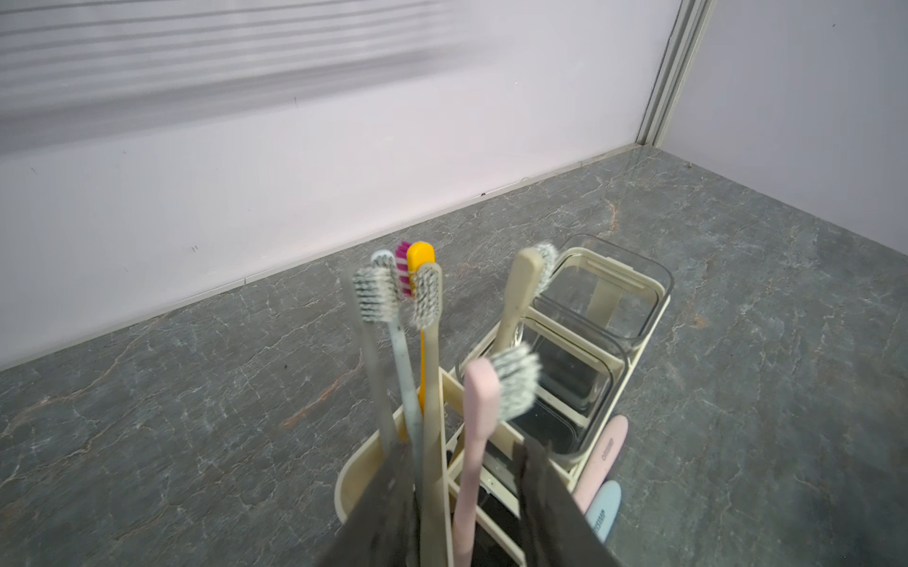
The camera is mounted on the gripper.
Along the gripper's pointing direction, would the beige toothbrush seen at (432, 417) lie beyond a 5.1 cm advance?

no

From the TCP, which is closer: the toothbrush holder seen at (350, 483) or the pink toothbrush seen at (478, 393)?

pink toothbrush

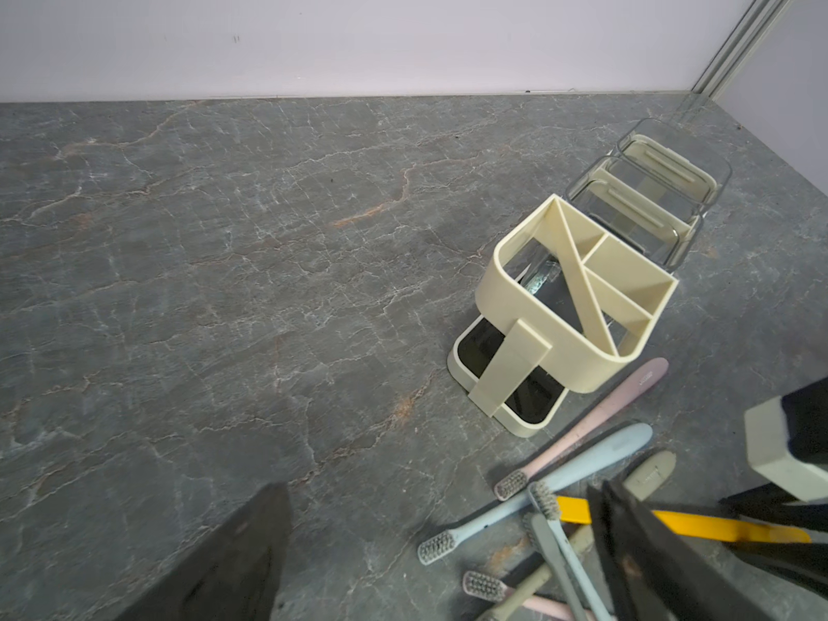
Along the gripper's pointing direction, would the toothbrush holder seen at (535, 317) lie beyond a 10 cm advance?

no

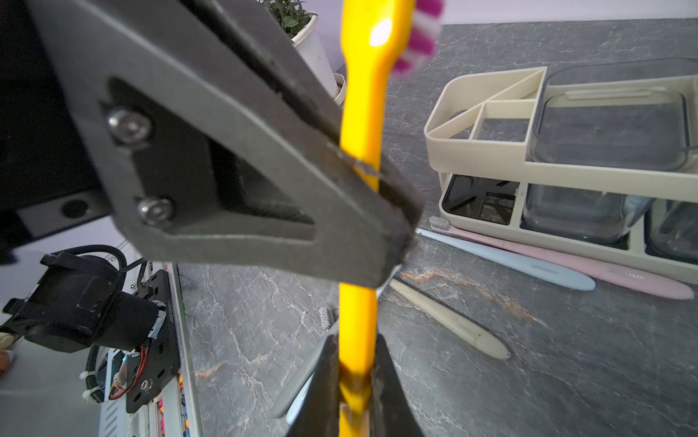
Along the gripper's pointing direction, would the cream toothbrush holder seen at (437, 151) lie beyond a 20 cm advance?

no

